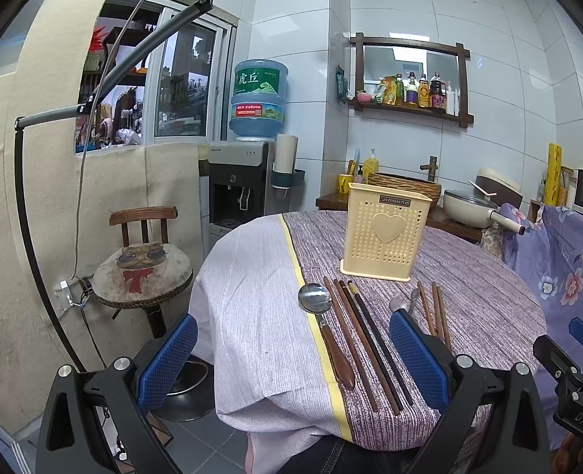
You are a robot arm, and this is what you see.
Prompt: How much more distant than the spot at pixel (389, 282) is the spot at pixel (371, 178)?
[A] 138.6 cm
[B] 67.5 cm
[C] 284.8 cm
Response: [B]

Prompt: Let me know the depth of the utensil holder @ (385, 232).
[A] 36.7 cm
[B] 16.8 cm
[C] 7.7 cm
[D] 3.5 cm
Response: [A]

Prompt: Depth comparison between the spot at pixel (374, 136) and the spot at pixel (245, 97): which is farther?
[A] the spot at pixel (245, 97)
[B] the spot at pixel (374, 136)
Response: [B]

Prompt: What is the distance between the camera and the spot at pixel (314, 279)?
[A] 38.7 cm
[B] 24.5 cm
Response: [A]

